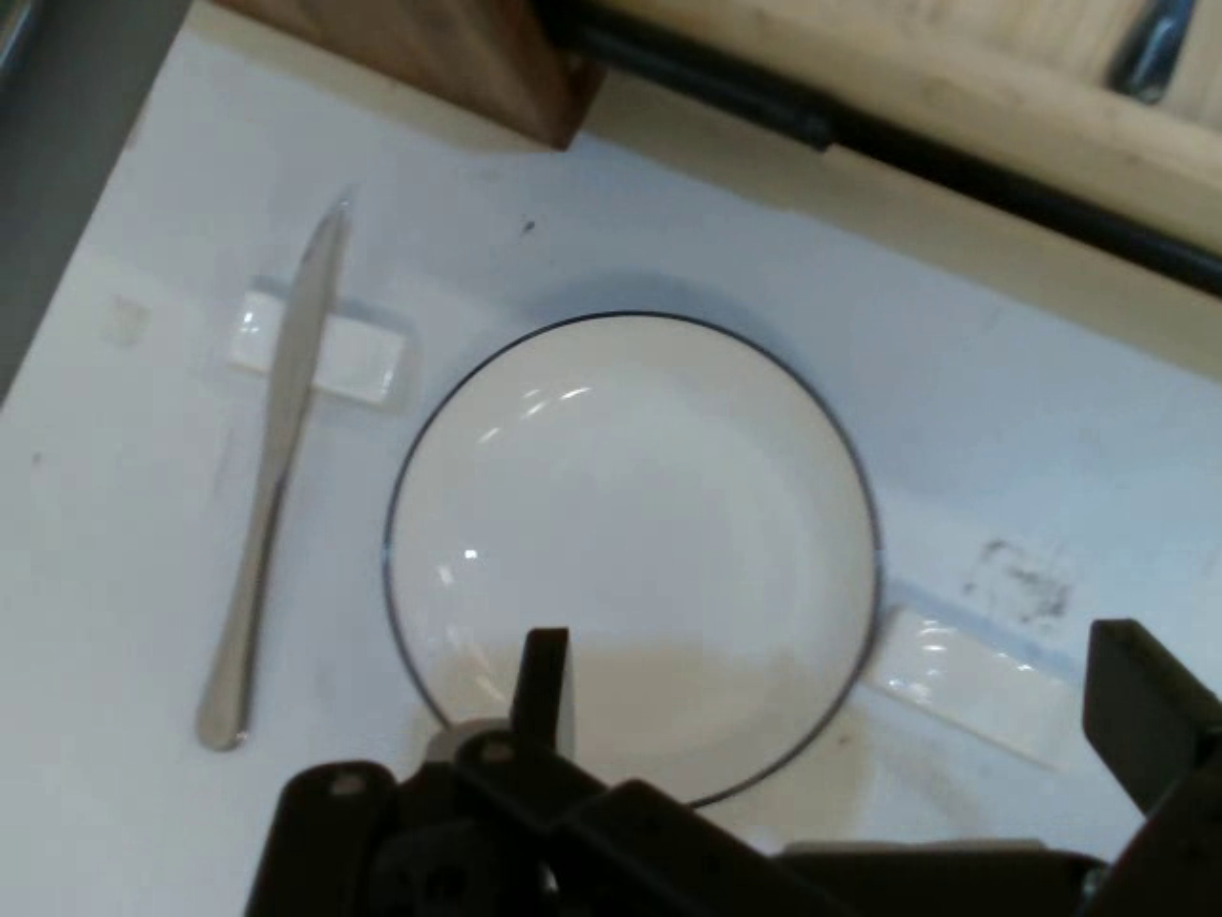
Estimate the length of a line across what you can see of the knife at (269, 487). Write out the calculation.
Actual size ≈ 22.5 cm
Opposite edges: (215, 749), (327, 212)
Size in the image = √((327 - 215)² + (749 - 212)²) = 549 px
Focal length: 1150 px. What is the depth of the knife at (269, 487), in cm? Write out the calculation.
Distance = focal length × actual size / size in the image = 1150 × 22.5 / 549 = 47.1 cm
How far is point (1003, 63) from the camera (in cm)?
33.8
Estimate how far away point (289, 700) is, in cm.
46.1
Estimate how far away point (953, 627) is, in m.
0.423
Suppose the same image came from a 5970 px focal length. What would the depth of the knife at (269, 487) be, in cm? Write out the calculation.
Distance = focal length × actual size / size in the image = 5970 × 22.5 / 549 = 244.7 cm
